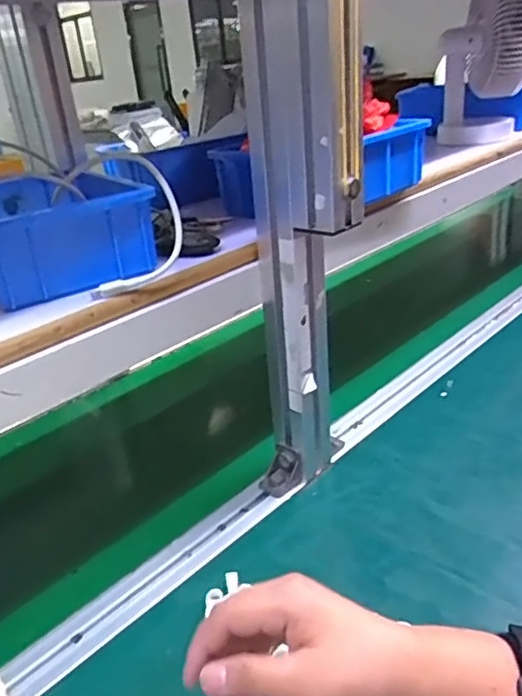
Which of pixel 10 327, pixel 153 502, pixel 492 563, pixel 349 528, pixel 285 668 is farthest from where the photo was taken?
pixel 153 502

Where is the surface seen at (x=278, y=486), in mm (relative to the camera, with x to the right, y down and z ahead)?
(16, 134, 593)

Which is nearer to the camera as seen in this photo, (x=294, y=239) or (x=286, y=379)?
(x=294, y=239)

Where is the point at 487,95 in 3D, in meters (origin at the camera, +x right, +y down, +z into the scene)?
(0.306, -0.341, 0.847)

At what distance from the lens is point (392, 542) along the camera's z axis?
52.1cm

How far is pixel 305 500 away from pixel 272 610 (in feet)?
0.814

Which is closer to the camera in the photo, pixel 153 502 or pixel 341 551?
pixel 341 551

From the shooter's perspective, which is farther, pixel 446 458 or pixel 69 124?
pixel 69 124

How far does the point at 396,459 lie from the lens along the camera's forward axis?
617 millimetres

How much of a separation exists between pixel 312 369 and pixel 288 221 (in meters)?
0.139

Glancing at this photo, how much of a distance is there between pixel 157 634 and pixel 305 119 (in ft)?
1.280

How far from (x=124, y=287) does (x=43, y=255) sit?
60 millimetres

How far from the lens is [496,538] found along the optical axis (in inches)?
20.05

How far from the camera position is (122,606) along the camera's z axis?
18.88 inches

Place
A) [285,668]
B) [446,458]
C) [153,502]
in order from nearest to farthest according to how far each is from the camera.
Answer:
[285,668] → [446,458] → [153,502]

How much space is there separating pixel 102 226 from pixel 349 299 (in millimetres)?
731

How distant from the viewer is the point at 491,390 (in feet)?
2.312

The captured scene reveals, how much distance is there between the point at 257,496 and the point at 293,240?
0.249 meters

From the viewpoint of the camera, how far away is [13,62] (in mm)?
680

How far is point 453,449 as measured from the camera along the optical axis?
0.620 meters

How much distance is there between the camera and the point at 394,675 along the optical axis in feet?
1.043

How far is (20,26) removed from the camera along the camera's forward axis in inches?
25.62

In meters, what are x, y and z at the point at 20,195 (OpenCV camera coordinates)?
(-0.228, -0.145, 0.580)
